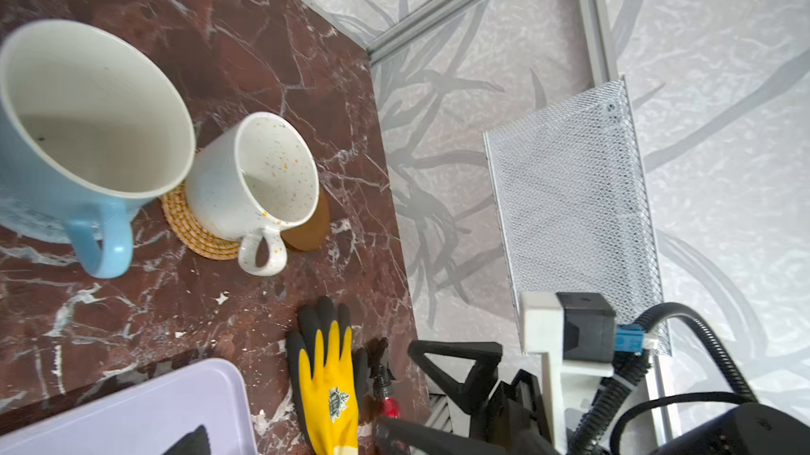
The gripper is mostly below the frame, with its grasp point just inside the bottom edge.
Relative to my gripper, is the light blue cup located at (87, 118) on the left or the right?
Left
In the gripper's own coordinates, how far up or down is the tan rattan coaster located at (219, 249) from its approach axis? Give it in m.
Down by 0.038 m
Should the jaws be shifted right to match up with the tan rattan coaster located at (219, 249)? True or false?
False
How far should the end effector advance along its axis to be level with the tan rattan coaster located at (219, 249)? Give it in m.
0.232 m
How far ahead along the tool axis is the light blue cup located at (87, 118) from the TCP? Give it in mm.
179 mm
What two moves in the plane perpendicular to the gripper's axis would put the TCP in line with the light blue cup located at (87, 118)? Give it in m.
Left by 0.185 m and up by 0.077 m
